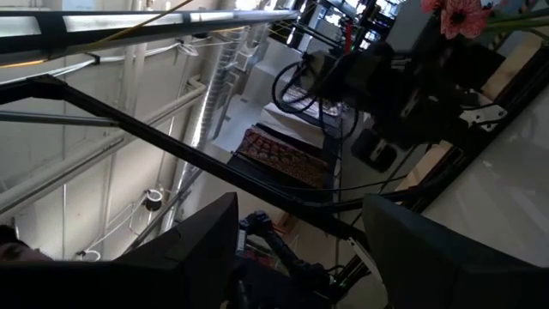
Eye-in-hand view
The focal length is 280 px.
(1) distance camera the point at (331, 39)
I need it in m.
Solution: 4.9
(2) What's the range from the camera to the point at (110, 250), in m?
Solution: 4.4
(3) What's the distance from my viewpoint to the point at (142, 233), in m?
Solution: 4.6
